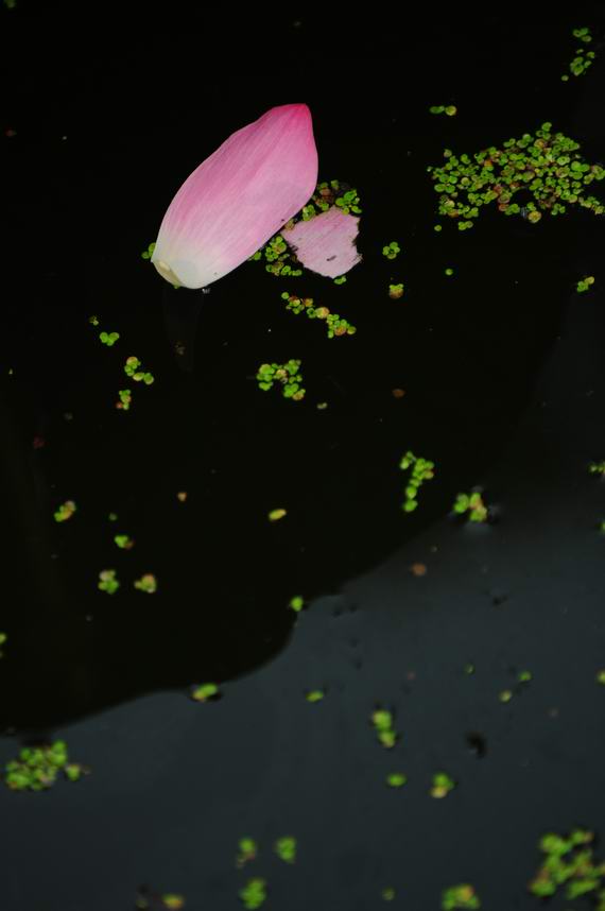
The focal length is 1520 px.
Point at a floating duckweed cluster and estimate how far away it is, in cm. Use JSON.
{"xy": [318, 314], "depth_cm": 64.9}
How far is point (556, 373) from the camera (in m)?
0.635
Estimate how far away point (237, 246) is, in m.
0.641
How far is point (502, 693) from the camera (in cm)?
57.3
